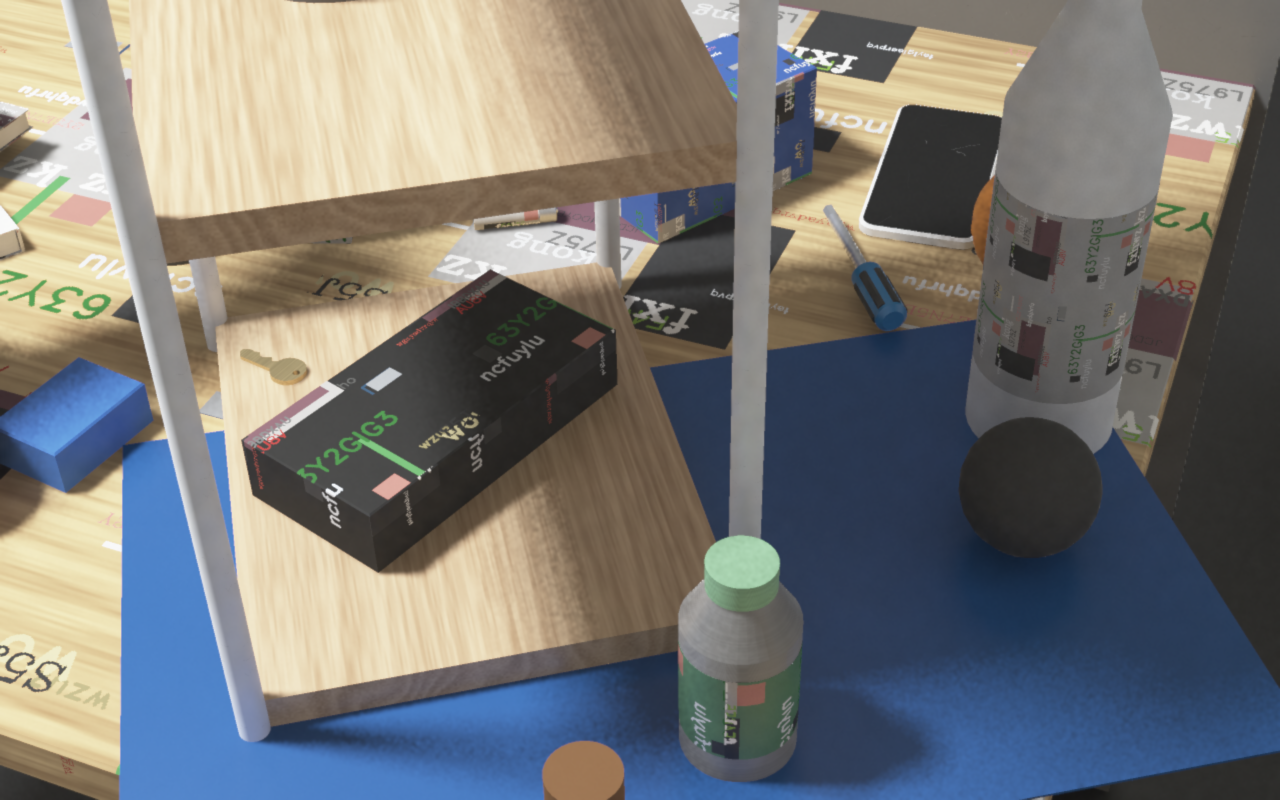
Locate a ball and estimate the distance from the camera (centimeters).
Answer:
[1030,487], 83.5 centimeters

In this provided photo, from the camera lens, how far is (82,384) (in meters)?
0.952

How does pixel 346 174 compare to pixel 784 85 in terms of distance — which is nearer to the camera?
pixel 346 174

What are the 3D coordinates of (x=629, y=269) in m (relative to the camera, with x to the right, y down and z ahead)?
(-0.006, -0.076, 1.069)

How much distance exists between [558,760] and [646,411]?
0.268 m

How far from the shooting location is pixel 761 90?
2.131ft

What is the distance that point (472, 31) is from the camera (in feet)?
2.416

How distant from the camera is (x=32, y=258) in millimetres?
1088

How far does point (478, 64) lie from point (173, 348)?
0.537 ft

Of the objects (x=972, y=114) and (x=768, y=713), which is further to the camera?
(x=972, y=114)

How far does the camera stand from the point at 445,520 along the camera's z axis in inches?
34.66

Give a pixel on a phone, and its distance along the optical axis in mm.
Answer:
[931, 176], 1124 mm

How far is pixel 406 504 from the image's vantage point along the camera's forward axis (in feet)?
2.783

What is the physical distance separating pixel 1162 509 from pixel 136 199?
0.528 m

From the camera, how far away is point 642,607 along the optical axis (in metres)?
0.834

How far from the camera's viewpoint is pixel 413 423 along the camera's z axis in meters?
0.878

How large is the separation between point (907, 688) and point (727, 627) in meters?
0.127

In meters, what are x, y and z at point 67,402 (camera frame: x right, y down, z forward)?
(-0.295, 0.001, 0.941)
